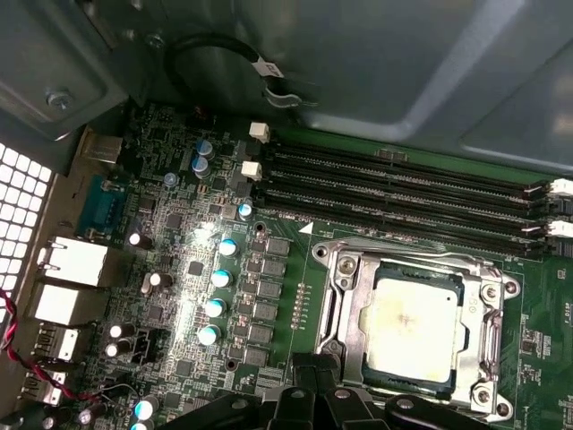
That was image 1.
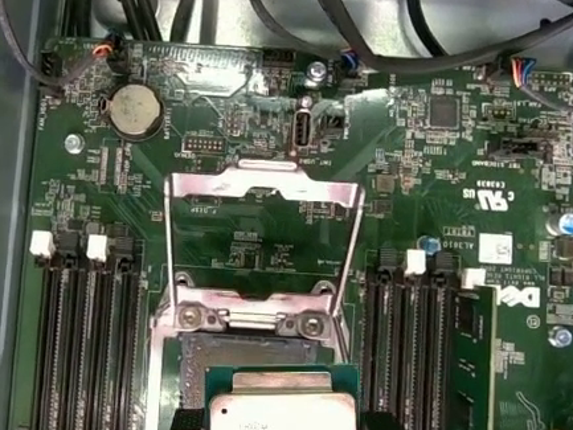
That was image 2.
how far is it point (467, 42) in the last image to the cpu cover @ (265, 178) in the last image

Straight line: 13.0cm.

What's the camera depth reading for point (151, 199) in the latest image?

I'd estimate 20.2cm.

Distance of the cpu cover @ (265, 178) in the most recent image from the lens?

I'd say 15.4cm.

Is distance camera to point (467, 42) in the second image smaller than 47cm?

yes

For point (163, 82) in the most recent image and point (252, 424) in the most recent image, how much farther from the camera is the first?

By about 6.0cm.

